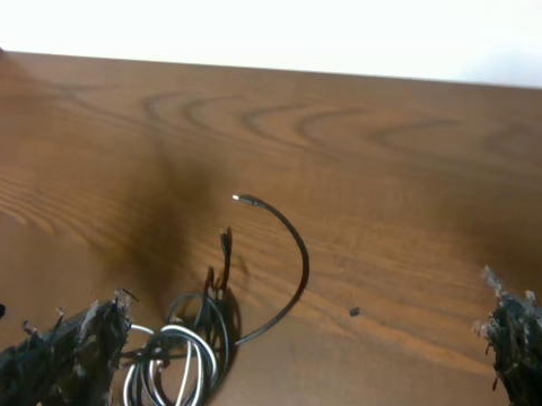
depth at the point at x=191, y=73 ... 64.3 cm.
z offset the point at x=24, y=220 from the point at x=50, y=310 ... 10.0 cm.
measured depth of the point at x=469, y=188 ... 39.0 cm.
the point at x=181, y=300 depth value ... 43.5 cm.
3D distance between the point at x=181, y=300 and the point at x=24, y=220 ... 32.3 cm.
